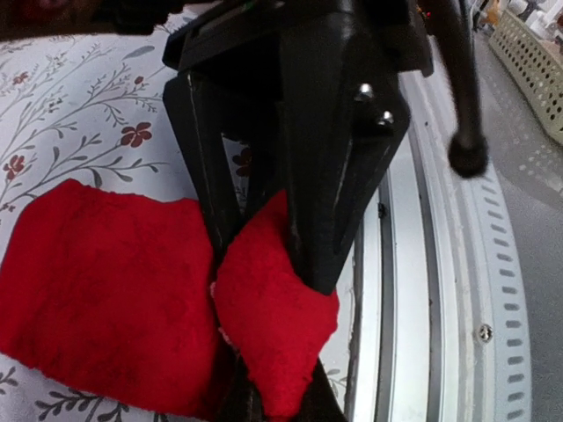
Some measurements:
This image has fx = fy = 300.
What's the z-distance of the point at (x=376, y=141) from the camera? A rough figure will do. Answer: 0.10m.
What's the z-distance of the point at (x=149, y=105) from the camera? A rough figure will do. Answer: 0.15m.
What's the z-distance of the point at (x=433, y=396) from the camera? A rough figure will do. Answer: 0.11m.
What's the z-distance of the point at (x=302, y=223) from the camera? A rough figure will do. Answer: 0.08m.
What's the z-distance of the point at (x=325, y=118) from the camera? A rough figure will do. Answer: 0.07m.
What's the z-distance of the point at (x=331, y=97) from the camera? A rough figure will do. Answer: 0.07m.
